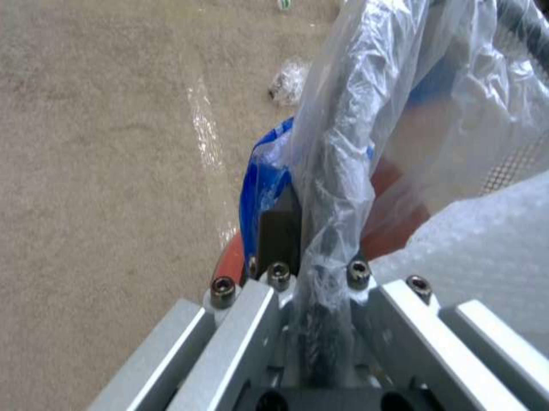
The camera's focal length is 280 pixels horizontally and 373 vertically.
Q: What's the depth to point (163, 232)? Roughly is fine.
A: 44 centimeters.
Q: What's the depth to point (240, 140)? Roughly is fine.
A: 55 centimeters.
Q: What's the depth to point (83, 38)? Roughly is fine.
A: 48 centimeters.
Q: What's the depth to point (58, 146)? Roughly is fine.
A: 41 centimeters.
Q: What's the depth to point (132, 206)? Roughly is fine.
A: 43 centimeters.
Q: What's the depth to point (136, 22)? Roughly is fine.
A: 54 centimeters.
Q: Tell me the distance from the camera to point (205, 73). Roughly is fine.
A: 57 centimeters.
